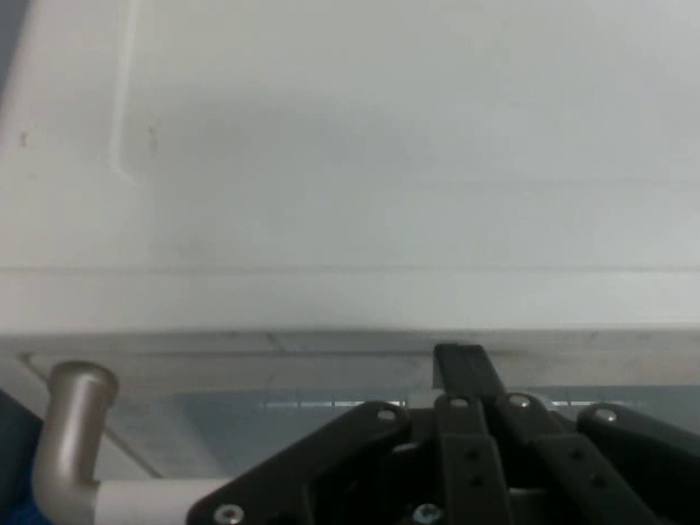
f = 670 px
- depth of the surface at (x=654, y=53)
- It's 25.4 cm away.
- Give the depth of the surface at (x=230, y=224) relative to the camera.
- Estimated at 21.6 cm.
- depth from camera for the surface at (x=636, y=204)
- Approximately 22.3 cm.
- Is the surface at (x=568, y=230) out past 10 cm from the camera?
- yes
